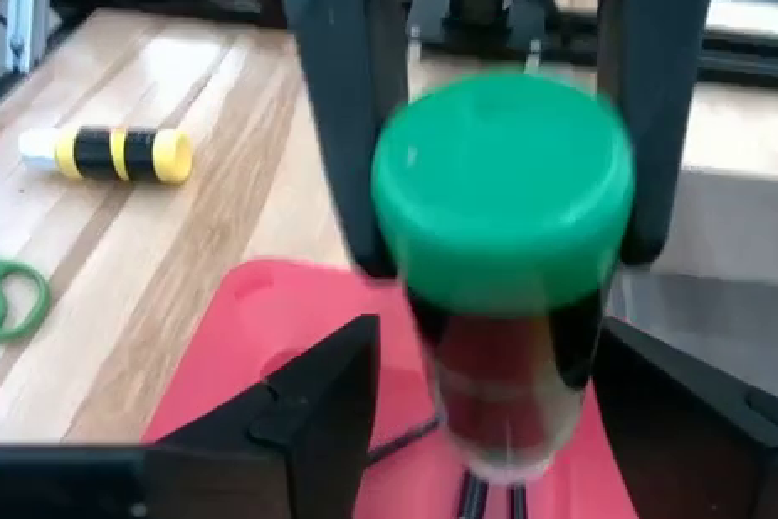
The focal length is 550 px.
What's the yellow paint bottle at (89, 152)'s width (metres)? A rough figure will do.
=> 0.03 m
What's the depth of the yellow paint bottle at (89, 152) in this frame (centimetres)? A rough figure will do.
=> 35 cm
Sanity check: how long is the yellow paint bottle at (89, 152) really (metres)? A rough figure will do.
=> 0.11 m
